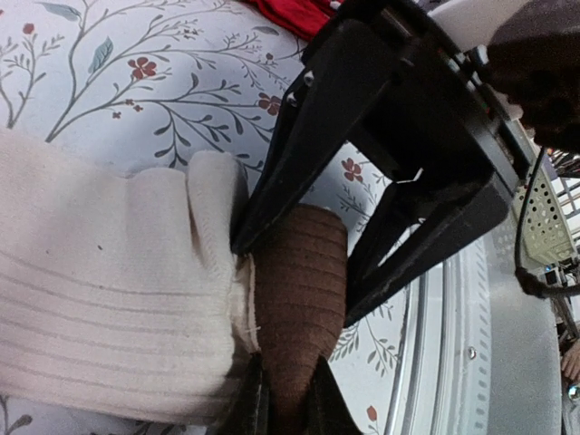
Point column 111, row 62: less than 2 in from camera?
No
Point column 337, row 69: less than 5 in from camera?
Yes
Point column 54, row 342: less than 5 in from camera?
Yes
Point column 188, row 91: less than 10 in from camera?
Yes
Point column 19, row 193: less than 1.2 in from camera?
No
